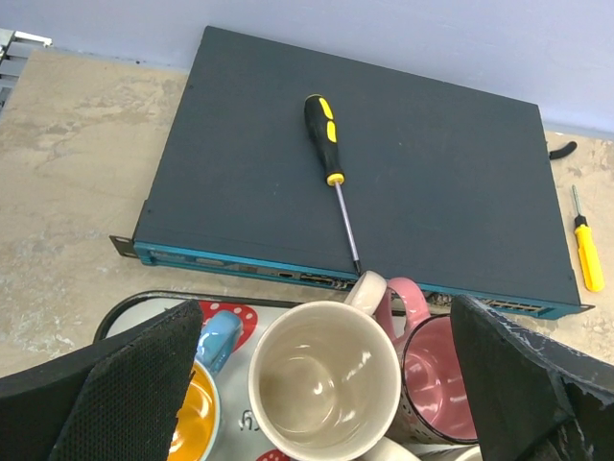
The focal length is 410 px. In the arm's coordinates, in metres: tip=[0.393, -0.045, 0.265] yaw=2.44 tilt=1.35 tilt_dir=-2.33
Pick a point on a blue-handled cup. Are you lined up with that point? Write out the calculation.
Blue-handled cup: pixel (199, 422)
Spot straight below the gripper: (275, 398)
Offset right in the picture ≈ -0.049 m
Offset up in the picture ≈ -0.029 m
Picture right, in the arm's axes = (cos(yaw), sin(yaw)) = (cos(2.44), sin(2.44)) = (-0.764, 0.645)
Picture up, in the arm's axes = (-sin(yaw), cos(yaw)) = (-0.645, -0.764)
Move = offset right · picture right + offset up · picture up = -0.049 · (-0.764, 0.645) + (-0.029) · (-0.645, -0.764) = (0.056, -0.009) m
New position = tip + move = (0.393, -0.045) + (0.056, -0.009) = (0.449, -0.054) m
Length of the move = √(0.056² + (-0.009)²) = 0.057 m
Lined up (within 0.02 m)? 0.057 ≥ 0.02, so no
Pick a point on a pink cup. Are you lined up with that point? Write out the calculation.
Pink cup: pixel (447, 420)
Spot straight below the gripper: (275, 398)
Offset right in the picture ≈ 0.145 m
Offset up in the picture ≈ -0.016 m
Picture right, in the arm's axes = (cos(yaw), sin(yaw)) = (cos(2.44), sin(2.44)) = (-0.764, 0.645)
Picture up, in the arm's axes = (-sin(yaw), cos(yaw)) = (-0.645, -0.764)
Move = offset right · picture right + offset up · picture up = 0.145 · (-0.764, 0.645) + (-0.016) · (-0.645, -0.764) = (-0.100, 0.106) m
New position = tip + move = (0.393, -0.045) + (-0.100, 0.106) = (0.293, 0.061) m
Length of the move = √((-0.100)² + 0.106²) = 0.146 m
Lined up (within 0.02 m)? 0.146 ≥ 0.02, so no
